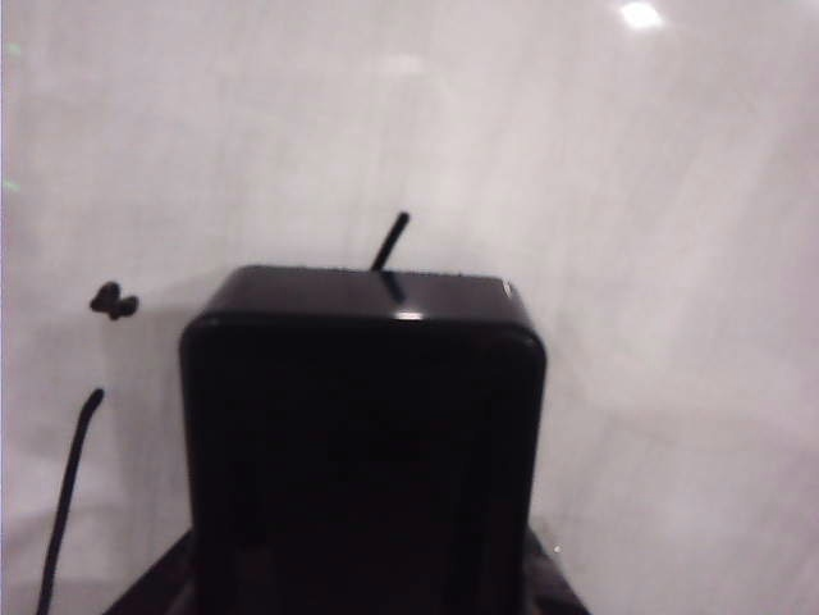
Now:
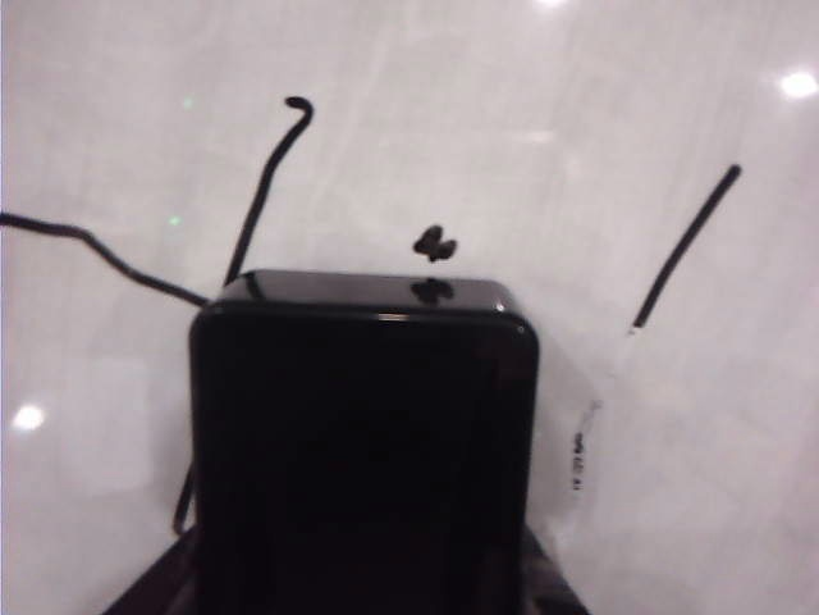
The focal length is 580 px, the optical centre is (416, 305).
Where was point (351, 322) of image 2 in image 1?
moved
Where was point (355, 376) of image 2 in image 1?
moved
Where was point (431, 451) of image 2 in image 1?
moved
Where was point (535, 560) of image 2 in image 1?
on the gripper
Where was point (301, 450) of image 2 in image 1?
moved
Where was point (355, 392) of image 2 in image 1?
moved
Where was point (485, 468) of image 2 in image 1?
moved
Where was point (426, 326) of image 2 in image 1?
moved
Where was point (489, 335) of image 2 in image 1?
moved
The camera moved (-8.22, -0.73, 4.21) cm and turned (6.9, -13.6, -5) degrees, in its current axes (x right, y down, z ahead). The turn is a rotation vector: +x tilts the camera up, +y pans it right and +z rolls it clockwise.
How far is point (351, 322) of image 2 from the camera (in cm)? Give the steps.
Match in image 1: it moved, so can't triangulate
Depth by eye ≈ 9.3 cm
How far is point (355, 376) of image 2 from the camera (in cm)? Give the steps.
Match in image 1: it moved, so can't triangulate
Depth by eye ≈ 9.4 cm
